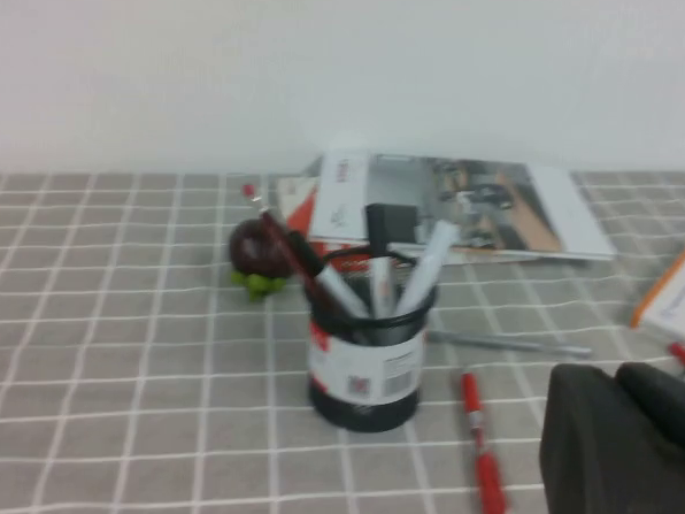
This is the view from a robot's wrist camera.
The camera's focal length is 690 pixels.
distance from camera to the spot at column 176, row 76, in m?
0.762 m.
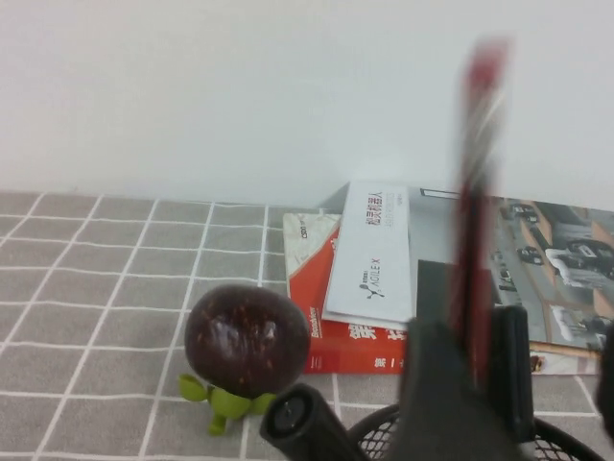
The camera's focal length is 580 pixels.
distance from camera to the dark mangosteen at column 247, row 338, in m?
0.300 m.
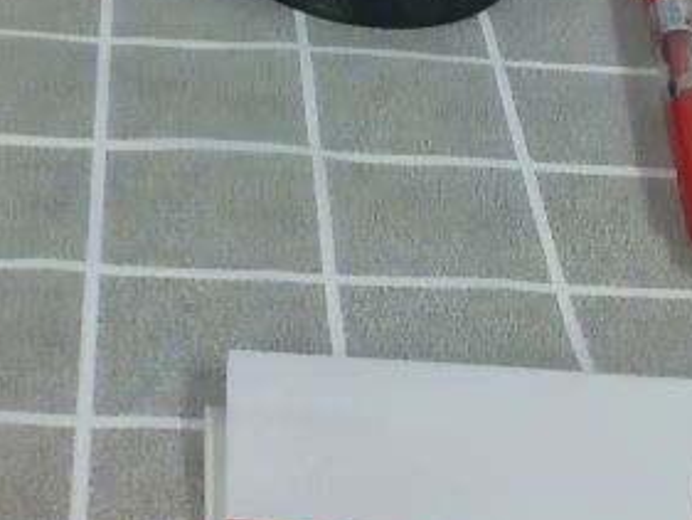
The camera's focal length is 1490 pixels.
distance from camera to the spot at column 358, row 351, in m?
0.292 m.
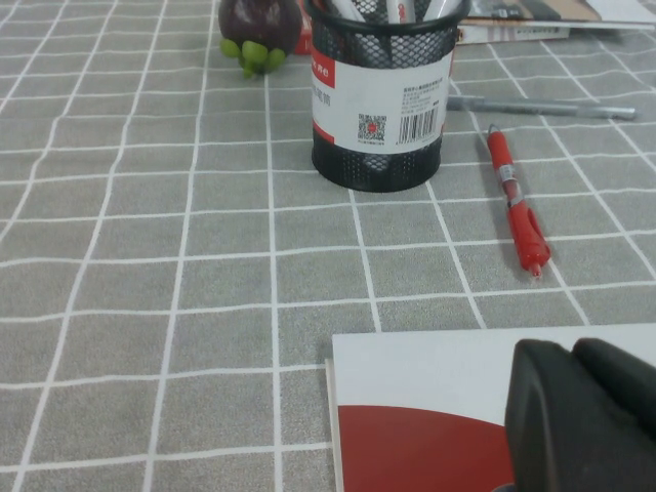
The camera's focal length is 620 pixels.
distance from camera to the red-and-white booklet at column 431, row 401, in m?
0.257 m.
